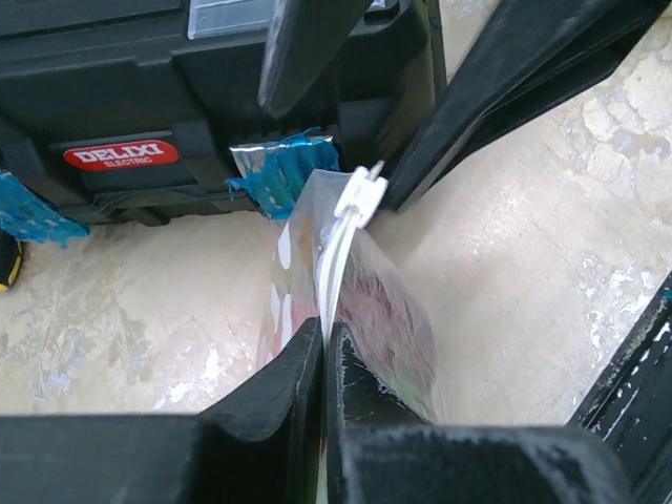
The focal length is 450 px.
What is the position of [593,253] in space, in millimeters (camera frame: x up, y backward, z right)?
(-1, -362, 212)

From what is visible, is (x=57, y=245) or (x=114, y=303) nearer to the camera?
(x=114, y=303)

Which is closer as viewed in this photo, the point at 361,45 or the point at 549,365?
the point at 361,45

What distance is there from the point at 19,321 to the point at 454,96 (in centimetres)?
48.9

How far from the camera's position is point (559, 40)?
90mm

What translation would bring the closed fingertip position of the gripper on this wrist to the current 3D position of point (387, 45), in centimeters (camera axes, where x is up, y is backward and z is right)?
(12.6, -7.2, 2.8)

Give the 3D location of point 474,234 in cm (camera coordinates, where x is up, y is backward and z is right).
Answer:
(1.5, -38.5, 11.9)

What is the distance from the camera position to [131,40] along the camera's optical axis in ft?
0.794

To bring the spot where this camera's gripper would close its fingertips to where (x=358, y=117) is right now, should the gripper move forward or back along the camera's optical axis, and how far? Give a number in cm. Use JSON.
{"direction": "forward", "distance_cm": 10.5}

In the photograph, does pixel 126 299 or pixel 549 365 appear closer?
pixel 549 365

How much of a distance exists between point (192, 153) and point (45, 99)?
86mm

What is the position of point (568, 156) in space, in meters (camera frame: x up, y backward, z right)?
(0.084, -0.390, 0.205)

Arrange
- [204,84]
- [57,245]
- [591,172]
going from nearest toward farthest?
[204,84] < [591,172] < [57,245]

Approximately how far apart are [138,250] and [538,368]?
374 millimetres

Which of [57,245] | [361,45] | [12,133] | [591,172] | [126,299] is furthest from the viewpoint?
[57,245]

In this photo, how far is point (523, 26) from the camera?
87mm

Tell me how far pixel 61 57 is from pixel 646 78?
1.510 ft

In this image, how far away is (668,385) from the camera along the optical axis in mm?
319

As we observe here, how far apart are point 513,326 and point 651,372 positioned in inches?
4.01

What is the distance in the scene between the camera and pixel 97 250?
45.3cm

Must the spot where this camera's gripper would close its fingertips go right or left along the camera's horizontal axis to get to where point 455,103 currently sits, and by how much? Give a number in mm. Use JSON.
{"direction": "right", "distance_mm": 29}

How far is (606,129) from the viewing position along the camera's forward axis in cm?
39.2

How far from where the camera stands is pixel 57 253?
461 millimetres

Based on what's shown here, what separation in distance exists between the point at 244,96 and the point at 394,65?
0.086 m

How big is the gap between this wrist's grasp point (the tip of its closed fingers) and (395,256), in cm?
25.1

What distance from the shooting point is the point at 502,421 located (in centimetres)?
33.8

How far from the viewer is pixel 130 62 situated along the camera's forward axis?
240 millimetres
